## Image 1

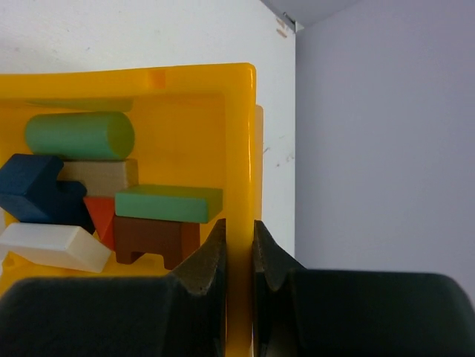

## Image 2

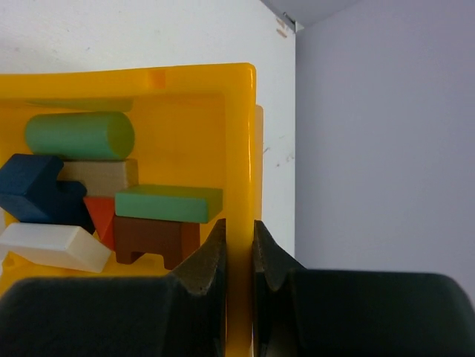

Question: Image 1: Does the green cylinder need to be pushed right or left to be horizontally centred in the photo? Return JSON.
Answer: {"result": "right"}

